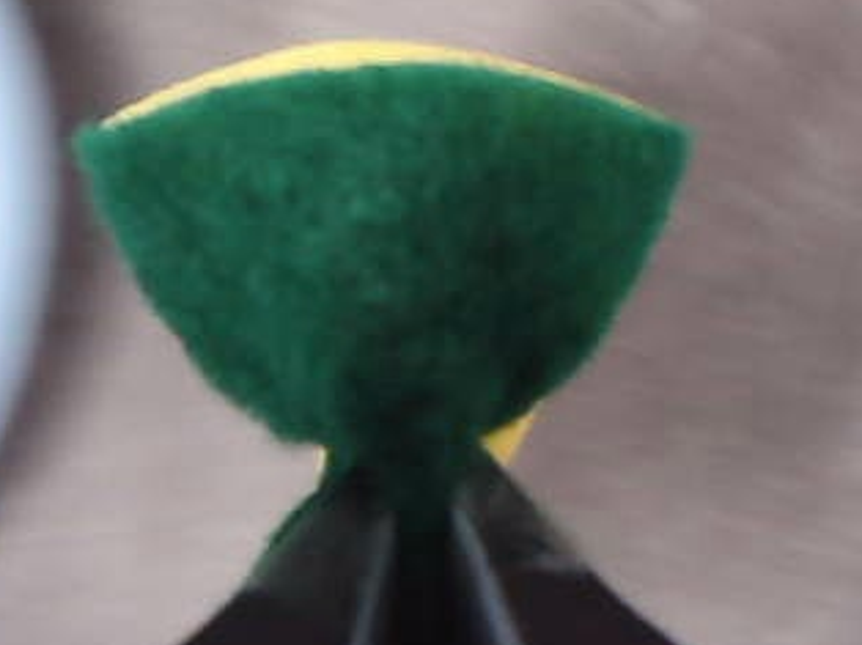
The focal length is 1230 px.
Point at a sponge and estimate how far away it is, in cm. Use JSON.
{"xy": [385, 234], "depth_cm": 12.3}
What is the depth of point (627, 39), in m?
0.241
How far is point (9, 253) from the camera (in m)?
0.235
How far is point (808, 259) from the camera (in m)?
0.230
